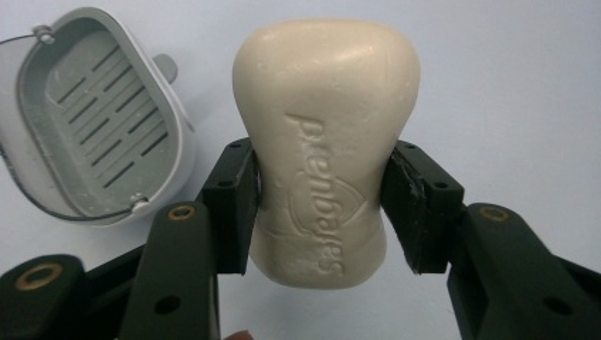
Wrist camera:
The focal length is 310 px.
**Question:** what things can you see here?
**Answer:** a bar of soap, a grey soap dish with a clear lid, and black gripper fingers on a pale surface.

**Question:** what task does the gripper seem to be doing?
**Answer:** picking up or placing a bar of soap

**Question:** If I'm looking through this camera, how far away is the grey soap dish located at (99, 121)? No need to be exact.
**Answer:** 183 mm.

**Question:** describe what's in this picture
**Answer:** a black gripper holds a cream bar of soap with safeguard stamped on it above a pale surface, with a grey slotted soap dish with a clear lid off to the left.

